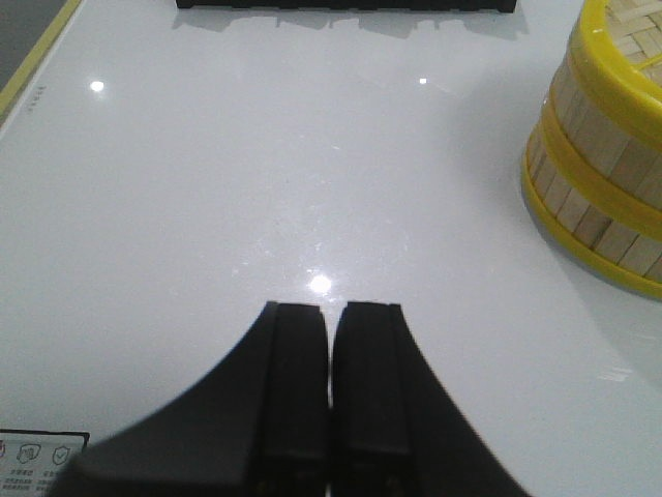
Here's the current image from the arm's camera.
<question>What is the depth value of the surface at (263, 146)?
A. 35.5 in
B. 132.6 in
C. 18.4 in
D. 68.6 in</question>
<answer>C</answer>
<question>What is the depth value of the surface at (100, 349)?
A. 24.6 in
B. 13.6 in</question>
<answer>B</answer>
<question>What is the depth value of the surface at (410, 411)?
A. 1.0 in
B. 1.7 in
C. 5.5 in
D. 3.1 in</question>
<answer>D</answer>
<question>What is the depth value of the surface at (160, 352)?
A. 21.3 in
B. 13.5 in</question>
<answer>B</answer>
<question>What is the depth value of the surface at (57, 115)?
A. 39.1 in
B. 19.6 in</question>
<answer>B</answer>
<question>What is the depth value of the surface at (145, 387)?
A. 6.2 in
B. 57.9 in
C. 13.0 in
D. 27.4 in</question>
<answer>C</answer>
